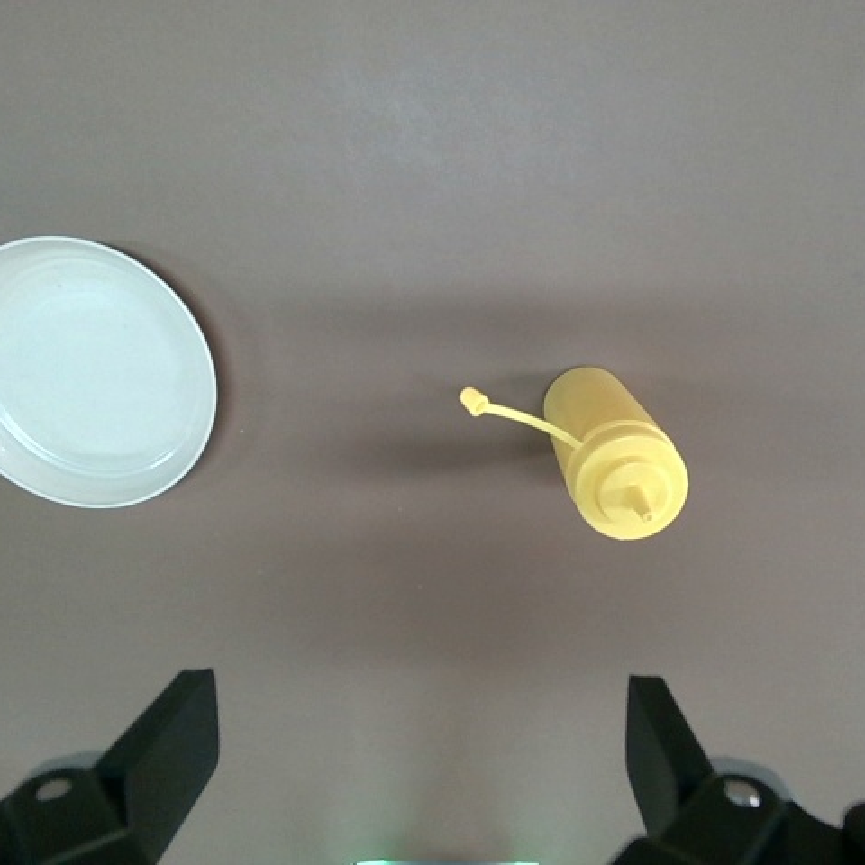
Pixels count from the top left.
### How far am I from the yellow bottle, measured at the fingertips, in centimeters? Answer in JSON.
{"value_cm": 22.4}

